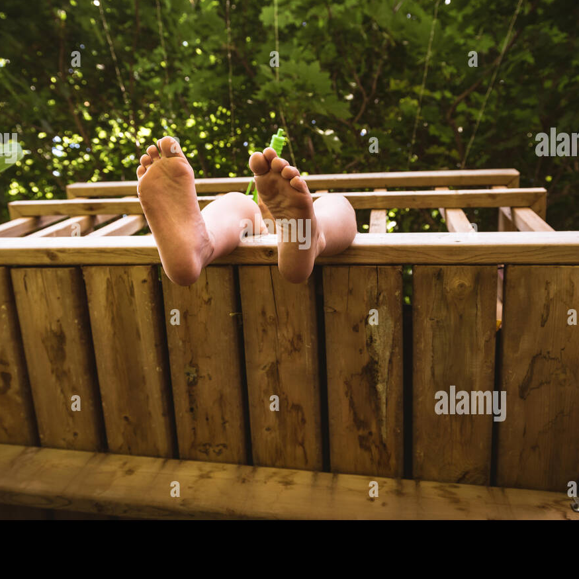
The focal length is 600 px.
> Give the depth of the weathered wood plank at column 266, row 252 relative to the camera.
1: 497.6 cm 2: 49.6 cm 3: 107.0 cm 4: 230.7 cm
3
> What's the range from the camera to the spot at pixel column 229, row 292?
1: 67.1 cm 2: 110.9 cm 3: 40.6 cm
2
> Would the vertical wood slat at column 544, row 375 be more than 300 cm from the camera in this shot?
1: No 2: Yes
1
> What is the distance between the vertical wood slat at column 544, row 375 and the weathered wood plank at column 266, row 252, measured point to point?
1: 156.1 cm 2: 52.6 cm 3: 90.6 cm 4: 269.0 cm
2
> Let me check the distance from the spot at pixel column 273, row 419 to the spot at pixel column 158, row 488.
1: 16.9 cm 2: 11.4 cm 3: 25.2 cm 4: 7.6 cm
3
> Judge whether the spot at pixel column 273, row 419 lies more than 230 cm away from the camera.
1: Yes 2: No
2
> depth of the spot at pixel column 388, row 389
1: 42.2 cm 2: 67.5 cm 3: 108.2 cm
3
